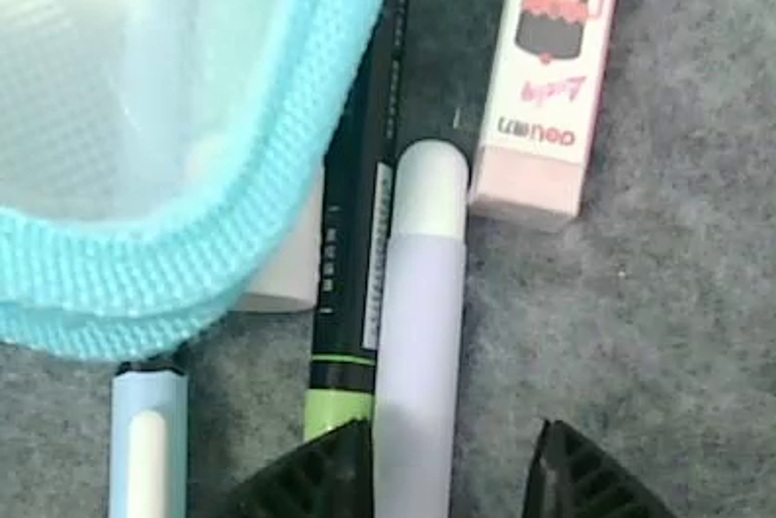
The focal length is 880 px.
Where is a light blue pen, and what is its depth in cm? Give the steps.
Location: (143, 475)
Edges: (110, 472), (186, 474)
Span in pixels = √((186 - 110)² + (474 - 472)²) = 76 px
Real span ≈ 1.1 cm
Distance from the camera = focal length × real span / span in pixels = 880 × 1.1 / 76 = 12.7 cm
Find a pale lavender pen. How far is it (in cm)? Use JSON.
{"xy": [423, 333], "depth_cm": 12.7}
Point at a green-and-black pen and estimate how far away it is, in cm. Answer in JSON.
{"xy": [354, 260], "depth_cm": 12.9}
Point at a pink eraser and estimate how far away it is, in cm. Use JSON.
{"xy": [558, 28], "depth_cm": 13.0}
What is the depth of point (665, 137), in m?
0.143
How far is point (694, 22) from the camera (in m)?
0.146
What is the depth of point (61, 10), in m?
0.135
